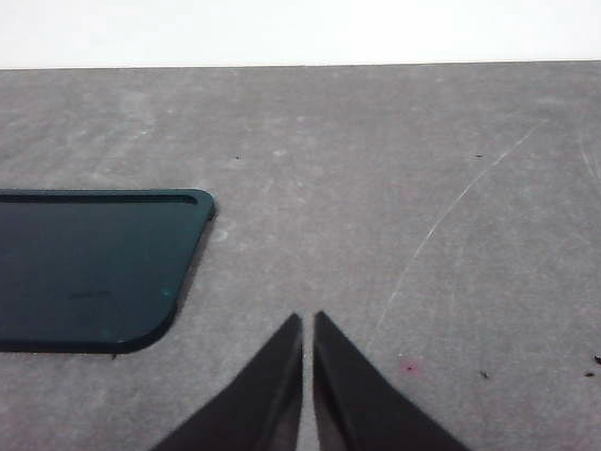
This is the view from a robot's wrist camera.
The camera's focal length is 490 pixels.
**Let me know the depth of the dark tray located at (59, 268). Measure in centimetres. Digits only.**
32.5

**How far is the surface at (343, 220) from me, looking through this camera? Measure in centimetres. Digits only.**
36.6

